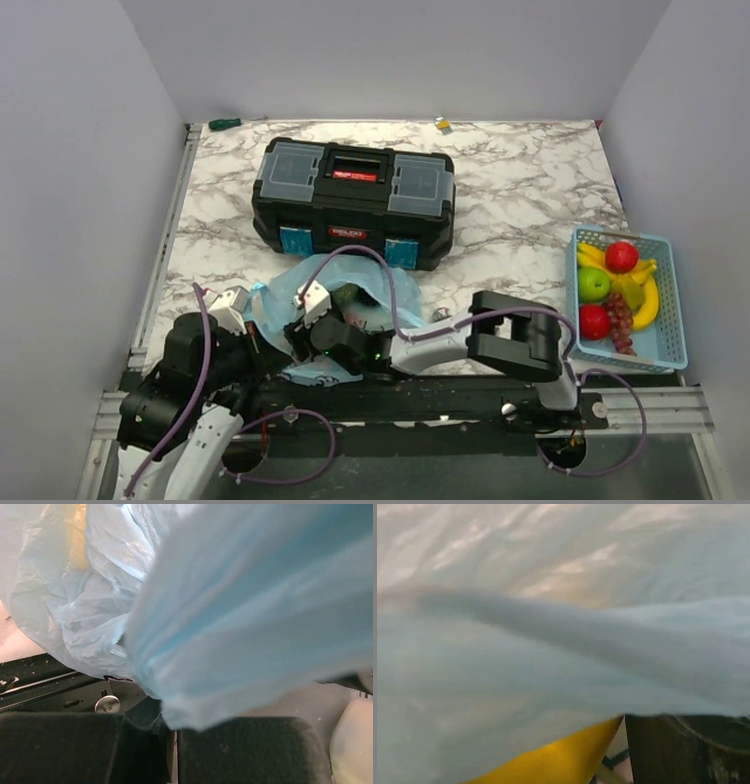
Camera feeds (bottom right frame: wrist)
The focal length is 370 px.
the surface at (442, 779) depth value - 110 mm
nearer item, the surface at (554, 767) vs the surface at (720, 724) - the surface at (720, 724)
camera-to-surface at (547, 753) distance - 111 mm
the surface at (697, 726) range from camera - 82 mm
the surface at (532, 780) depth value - 109 mm
